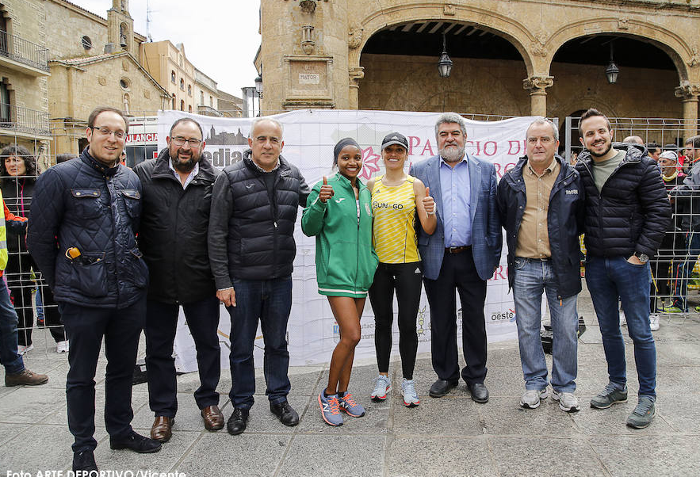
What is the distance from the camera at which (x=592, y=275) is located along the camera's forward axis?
3536 millimetres

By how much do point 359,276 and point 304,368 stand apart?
164 centimetres

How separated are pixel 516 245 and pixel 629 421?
141cm

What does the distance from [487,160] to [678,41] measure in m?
12.9

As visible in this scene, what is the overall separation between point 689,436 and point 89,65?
37851 millimetres

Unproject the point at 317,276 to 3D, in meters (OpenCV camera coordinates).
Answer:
(-0.23, 0.27, 3.32)

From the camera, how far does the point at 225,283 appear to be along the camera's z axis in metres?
3.14

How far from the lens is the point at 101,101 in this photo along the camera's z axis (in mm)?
33984

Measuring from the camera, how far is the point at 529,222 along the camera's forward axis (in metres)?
3.50

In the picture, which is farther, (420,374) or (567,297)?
(420,374)

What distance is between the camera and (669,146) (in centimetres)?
644

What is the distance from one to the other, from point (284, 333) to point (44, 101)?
98.9 ft

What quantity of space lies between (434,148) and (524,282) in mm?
1831

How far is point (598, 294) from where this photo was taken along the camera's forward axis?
11.6ft

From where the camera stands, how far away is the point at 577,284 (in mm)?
3458

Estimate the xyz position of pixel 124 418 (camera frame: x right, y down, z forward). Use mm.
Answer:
(-1420, 1134, 2996)

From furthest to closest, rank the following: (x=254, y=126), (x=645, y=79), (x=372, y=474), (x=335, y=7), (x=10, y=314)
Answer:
(x=645, y=79)
(x=335, y=7)
(x=10, y=314)
(x=254, y=126)
(x=372, y=474)

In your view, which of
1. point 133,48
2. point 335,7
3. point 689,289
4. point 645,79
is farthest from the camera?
point 133,48

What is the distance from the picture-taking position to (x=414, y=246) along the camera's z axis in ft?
11.5

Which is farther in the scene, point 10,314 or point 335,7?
point 335,7

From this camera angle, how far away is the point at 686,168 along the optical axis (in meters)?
6.35

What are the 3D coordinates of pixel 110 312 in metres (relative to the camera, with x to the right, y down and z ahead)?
(-1.40, 0.43, 2.78)

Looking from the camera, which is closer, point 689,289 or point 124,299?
point 124,299
